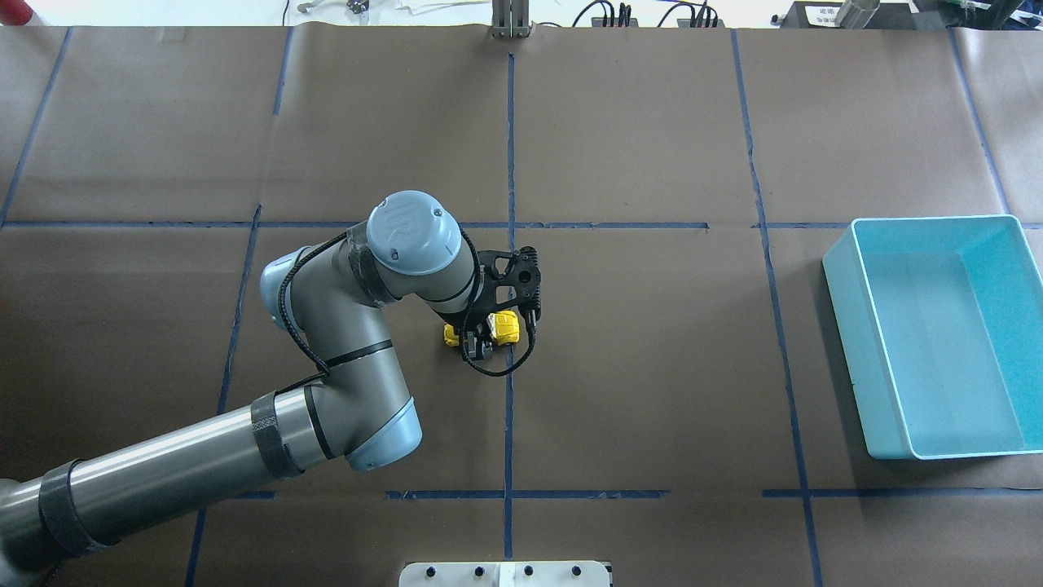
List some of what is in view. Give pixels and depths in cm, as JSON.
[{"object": "turquoise plastic bin", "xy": [939, 319], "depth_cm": 83.9}, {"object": "aluminium frame post", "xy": [510, 19], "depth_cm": 99.0}, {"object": "red fire extinguisher", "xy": [12, 12], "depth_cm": 114.1}]
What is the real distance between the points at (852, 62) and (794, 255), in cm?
41.7
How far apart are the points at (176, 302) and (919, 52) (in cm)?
132.1
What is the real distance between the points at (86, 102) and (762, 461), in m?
1.225
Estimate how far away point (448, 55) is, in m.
1.021
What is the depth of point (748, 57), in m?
1.020
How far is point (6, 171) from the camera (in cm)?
92.0
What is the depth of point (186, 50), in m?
1.023
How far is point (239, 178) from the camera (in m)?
0.929
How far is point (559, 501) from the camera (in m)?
0.755
